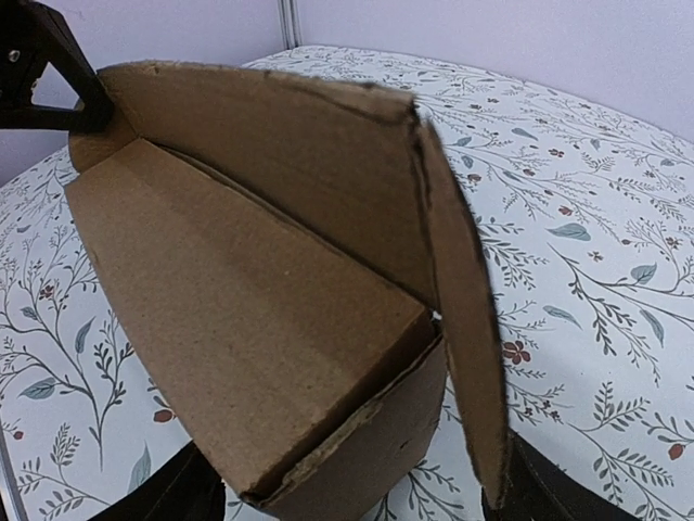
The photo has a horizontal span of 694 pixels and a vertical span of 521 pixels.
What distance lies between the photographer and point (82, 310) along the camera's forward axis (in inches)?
8.02

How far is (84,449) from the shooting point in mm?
136

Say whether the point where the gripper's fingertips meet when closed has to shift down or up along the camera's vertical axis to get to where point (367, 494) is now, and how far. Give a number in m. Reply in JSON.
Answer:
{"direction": "down", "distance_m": 0.020}

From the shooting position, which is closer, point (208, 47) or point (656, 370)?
point (656, 370)

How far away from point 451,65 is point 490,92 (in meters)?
0.148

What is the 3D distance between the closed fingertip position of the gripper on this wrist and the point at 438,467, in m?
0.060

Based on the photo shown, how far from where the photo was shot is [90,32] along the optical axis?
437 millimetres

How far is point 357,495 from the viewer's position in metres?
0.090

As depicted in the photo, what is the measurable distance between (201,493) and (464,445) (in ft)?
0.356

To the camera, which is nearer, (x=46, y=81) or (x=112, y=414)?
(x=112, y=414)

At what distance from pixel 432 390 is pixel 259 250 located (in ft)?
0.177

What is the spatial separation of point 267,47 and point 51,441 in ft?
2.710

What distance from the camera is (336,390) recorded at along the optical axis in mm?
62

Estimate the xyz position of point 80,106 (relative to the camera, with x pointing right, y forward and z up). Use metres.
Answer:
(-0.128, 0.134, 0.072)

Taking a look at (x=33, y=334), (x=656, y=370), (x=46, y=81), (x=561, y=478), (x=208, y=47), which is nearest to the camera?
(x=561, y=478)

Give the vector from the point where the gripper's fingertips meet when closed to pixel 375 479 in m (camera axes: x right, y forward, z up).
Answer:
(0.007, 0.000, -0.011)

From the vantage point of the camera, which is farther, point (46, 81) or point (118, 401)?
point (46, 81)

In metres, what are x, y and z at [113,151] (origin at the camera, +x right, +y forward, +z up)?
(-0.116, 0.152, 0.052)

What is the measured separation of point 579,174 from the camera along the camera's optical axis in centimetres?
28.0

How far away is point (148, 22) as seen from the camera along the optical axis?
1.666ft

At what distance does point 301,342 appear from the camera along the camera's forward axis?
69 millimetres

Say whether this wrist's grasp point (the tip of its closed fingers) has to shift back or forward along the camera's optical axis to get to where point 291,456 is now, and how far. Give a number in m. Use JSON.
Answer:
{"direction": "back", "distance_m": 0.037}

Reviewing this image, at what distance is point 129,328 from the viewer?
3.06 inches

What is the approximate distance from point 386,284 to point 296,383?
0.088ft

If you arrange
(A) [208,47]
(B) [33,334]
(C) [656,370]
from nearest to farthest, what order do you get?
(C) [656,370]
(B) [33,334]
(A) [208,47]

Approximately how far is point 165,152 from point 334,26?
27.64 inches

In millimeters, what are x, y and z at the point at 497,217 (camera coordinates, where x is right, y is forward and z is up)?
(103, 242, 28)
